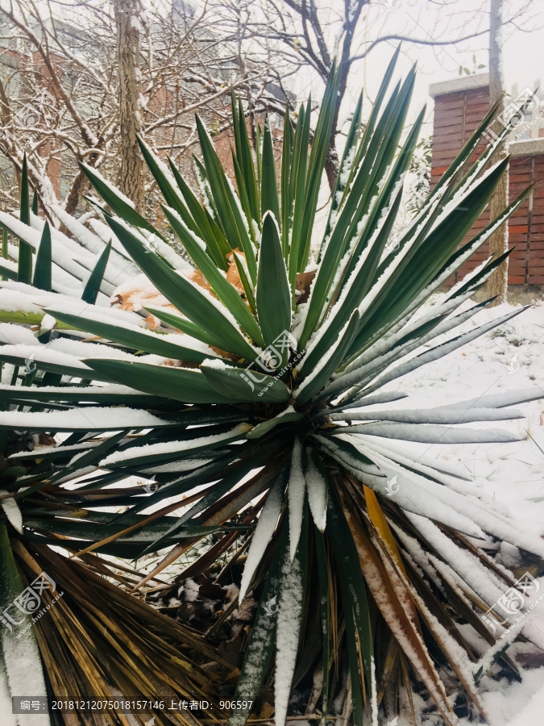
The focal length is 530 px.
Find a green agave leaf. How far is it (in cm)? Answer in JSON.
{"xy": [350, 214], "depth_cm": 97.8}
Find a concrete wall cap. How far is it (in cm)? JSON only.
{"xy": [458, 85], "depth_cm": 403.9}
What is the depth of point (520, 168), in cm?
379.3
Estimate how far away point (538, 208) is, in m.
3.479
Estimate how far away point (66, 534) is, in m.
0.924
